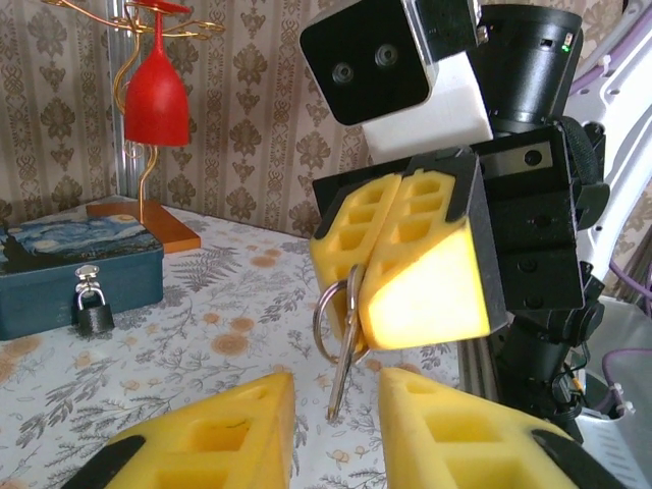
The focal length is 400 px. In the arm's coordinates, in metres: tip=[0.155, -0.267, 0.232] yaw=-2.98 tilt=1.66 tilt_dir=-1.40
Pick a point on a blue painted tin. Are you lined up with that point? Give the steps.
Blue painted tin: at (61, 270)
Where the gripper would land if lowered straight down: below the image
Gap right in the image ≈ -0.265 m
Gap up in the image ≈ 0.290 m
Image right, in the arm's axes = (cos(yaw), sin(yaw)) = (cos(-2.98), sin(-2.98)) = (-0.987, -0.161)
Image up, in the arm's axes = (-sin(yaw), cos(yaw)) = (0.161, -0.987)
Move = gap right × image right + gap up × image up = -0.265 × (-0.987, -0.161) + 0.290 × (0.161, -0.987) = (0.308, -0.244) m
Goal = tip + move = (0.155, -0.267) + (0.308, -0.244) = (0.463, -0.511) m
Length of the move = √(0.308² + (-0.244)²) = 0.393 m
Lined up (within 0.02 m)? 0.393 ≥ 0.02, so no
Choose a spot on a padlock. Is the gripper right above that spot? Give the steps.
Padlock: at (94, 311)
Where the gripper would land if lowered straight down: below the image
Gap right in the image ≈ -0.236 m
Gap up in the image ≈ 0.290 m
Image right, in the arm's axes = (cos(yaw), sin(yaw)) = (cos(-2.98), sin(-2.98)) = (-0.987, -0.161)
Image up, in the arm's axes = (-sin(yaw), cos(yaw)) = (0.161, -0.987)
Move = gap right × image right + gap up × image up = -0.236 × (-0.987, -0.161) + 0.290 × (0.161, -0.987) = (0.280, -0.248) m
Goal = tip + move = (0.155, -0.267) + (0.280, -0.248) = (0.435, -0.515) m
Length of the move = √(0.280² + (-0.248)²) = 0.374 m
Lined up (within 0.02 m)? 0.374 ≥ 0.02, so no
